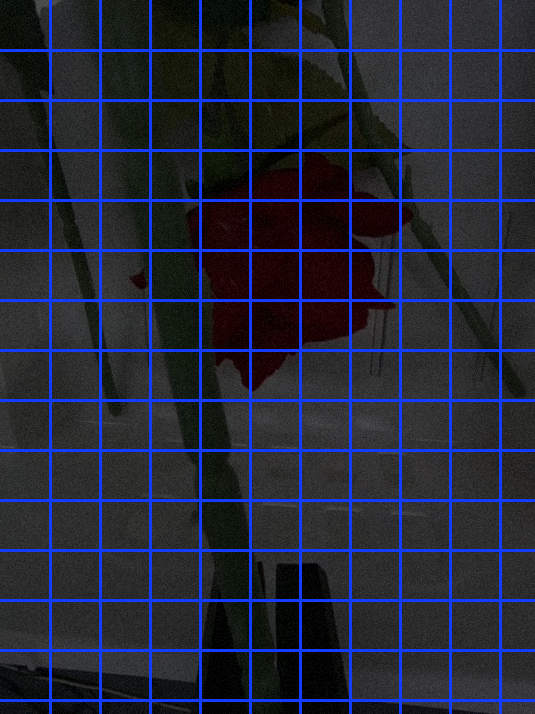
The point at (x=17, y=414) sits 20.0 cm from the camera.
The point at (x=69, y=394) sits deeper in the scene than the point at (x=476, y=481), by 4.0 cm.
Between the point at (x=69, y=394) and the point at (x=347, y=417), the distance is 14.4 cm.
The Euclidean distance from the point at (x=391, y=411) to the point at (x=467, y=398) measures 3.5 cm.
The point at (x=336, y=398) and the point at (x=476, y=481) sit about 7.0 cm from each other.
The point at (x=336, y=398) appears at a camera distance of 21.2 cm.
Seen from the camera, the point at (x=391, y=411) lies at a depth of 20.9 cm.
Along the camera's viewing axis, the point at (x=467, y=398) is 20.4 cm out.
